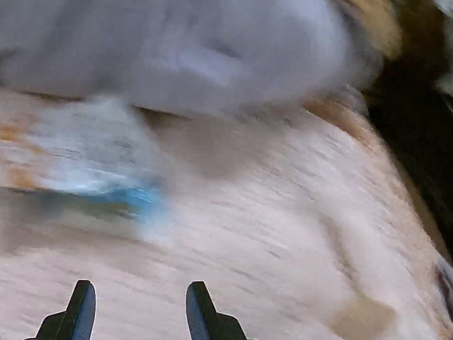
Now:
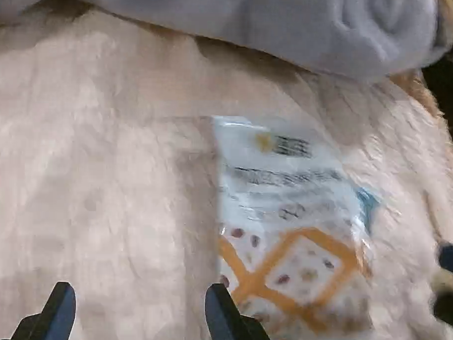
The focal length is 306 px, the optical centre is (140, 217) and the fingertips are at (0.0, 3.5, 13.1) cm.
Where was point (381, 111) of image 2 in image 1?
[270, 141]
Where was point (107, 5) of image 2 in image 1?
[8, 81]
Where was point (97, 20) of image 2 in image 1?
out of view
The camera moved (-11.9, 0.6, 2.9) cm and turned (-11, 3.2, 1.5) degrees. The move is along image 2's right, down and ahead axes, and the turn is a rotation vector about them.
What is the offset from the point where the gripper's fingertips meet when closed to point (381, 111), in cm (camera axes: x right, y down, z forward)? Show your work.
Same point in image 1: (270, 141)
Lens distortion: too large to triangulate
Estimated depth ≈ 19.8 cm
Right of the camera ≈ 21.6 cm
Down from the camera ≈ -9.6 cm
Offset = (right, down, depth) - fingertips = (21.6, -9.6, 19.8) - (0.0, 3.5, 13.1) = (21.6, -13.1, 6.7) cm
Between the fingers? no
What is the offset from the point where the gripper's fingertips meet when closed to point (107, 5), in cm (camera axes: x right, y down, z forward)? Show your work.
Same point in image 1: (8, 81)
Lens distortion: too large to triangulate
Estimated depth ≈ 17.8 cm
Right of the camera ≈ -2.3 cm
Down from the camera ≈ -15.1 cm
Offset = (right, down, depth) - fingertips = (-2.3, -15.1, 17.8) - (0.0, 3.5, 13.1) = (-2.3, -18.6, 4.7) cm
Between the fingers? no
